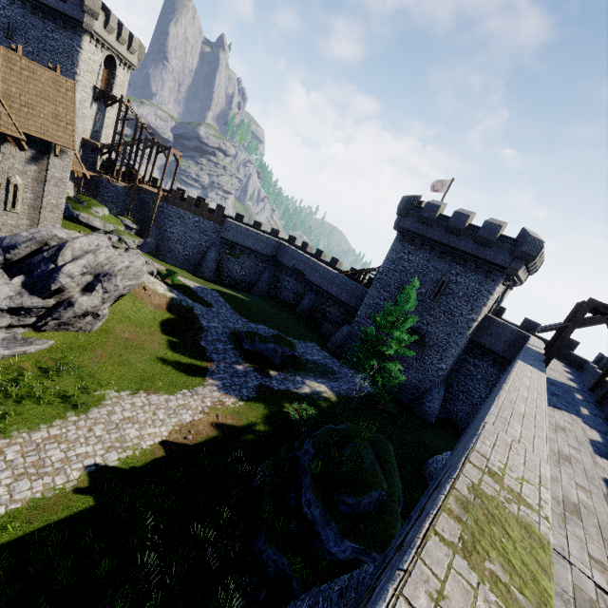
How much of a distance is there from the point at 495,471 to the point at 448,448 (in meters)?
24.7

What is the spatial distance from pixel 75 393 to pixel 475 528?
16702mm

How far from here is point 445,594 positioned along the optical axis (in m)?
2.06

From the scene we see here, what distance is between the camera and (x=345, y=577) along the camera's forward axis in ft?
26.2

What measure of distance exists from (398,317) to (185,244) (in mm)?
33170

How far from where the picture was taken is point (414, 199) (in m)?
27.8

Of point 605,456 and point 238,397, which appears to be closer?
point 605,456

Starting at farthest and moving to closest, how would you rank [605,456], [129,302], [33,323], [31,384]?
1. [129,302]
2. [33,323]
3. [31,384]
4. [605,456]

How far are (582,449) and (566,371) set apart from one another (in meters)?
16.6

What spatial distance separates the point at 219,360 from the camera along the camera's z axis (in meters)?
21.9

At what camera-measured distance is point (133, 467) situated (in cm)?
1259

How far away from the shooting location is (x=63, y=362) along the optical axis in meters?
15.4

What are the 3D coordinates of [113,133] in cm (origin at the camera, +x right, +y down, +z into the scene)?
(-2436, -2181, 3888)

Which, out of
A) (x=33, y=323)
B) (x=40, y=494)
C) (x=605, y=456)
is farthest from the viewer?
(x=33, y=323)

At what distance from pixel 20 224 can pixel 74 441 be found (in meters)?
12.6

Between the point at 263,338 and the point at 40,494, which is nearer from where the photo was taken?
the point at 40,494

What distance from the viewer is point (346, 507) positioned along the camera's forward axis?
11.7m

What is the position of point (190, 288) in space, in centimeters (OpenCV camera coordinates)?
(-1183, -163, 3167)

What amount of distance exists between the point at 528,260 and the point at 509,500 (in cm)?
2497

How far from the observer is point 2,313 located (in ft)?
44.6

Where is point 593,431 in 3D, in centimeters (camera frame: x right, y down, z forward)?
(1016, 449, 1068)

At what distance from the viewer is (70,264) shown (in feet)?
48.0

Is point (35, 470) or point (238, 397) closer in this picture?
point (35, 470)
